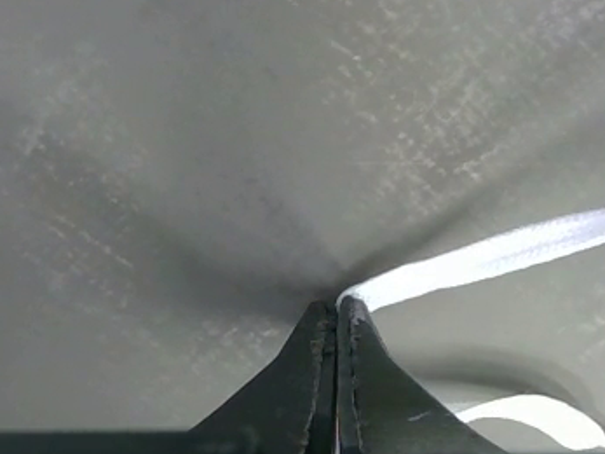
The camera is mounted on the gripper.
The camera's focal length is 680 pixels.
camera depth of the surface at (208, 257) (centimetres): 14.2
the surface at (410, 330) camera distance (centimetres): 15.6
the surface at (44, 187)–the surface at (555, 282) distance (centimetres): 11.2
